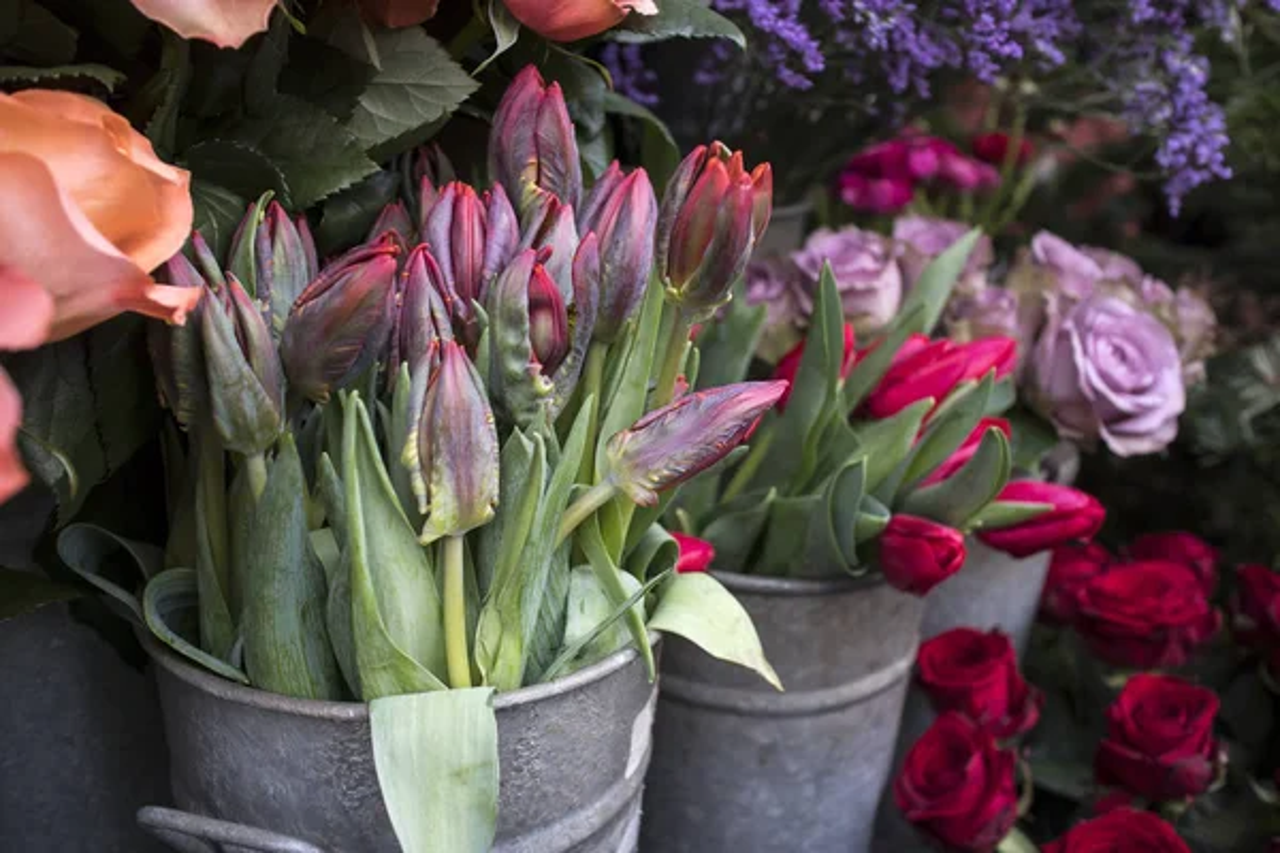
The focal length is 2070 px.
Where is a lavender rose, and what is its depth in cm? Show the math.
Location: (1108, 376)
Edge pixels: (1050, 301), (1168, 442)
Size in the image = √((1168 − 1050)² + (442 − 301)²) = 184 px
Real size ≈ 9.4 cm
Distance = focal length × real size ÷ size in the image = 2070 × 9.4 ÷ 184 = 105.8 cm
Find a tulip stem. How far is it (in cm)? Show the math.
Location: (455, 615)
Edge pixels: (451, 536), (459, 687)
Size in the image = √((459 − 451)² + (687 − 536)²) = 151 px
Real size ≈ 4.7 cm
Distance = focal length × real size ÷ size in the image = 2070 × 4.7 ÷ 151 = 64.4 cm
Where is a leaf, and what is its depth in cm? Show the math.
Location: (387, 576)
Edge pixels: (350, 395), (408, 691)
Size in the image = √((408 − 350)² + (691 − 395)²) = 302 px
Real size ≈ 9.3 cm
Distance = focal length × real size ÷ size in the image = 2070 × 9.3 ÷ 302 = 63.7 cm
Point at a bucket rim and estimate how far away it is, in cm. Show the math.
Location: (363, 706)
Edge pixels: (163, 668), (658, 642)
Size in the image = √((658 − 163)² + (668 − 642)²) = 496 px
Real size ≈ 15.6 cm
Distance = focal length × real size ÷ size in the image = 2070 × 15.6 ÷ 496 = 65.1 cm
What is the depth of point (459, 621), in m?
0.648
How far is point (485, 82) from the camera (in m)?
0.782
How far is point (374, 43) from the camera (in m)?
0.702
